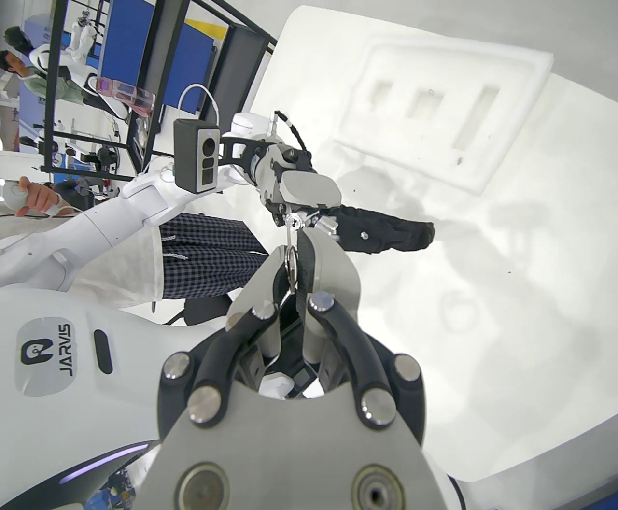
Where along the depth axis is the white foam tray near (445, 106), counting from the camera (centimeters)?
36.2 centimeters.
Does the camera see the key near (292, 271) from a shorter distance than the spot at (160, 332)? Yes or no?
Yes.
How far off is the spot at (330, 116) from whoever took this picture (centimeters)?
53.4 centimeters.
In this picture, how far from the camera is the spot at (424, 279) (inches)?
16.6 inches.
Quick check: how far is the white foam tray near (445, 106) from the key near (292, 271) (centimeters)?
42.1 centimeters.
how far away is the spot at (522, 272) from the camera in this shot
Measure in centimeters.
32.8 centimeters.
